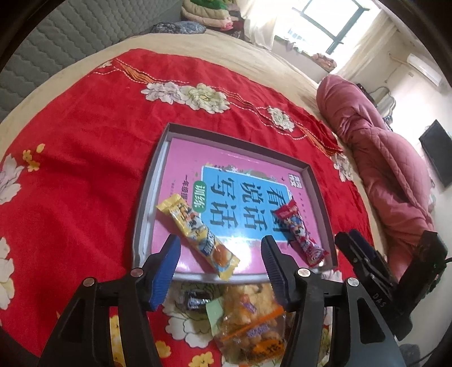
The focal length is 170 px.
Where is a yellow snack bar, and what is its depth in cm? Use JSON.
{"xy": [197, 231], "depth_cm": 19.0}
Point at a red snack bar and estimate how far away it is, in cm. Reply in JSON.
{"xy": [299, 234], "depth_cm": 24.5}
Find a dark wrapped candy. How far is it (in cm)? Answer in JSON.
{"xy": [195, 300], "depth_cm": 15.4}
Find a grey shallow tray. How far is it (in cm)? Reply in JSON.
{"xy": [147, 197], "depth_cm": 19.6}
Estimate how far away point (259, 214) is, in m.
0.262
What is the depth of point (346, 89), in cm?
52.6
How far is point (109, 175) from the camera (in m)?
0.198
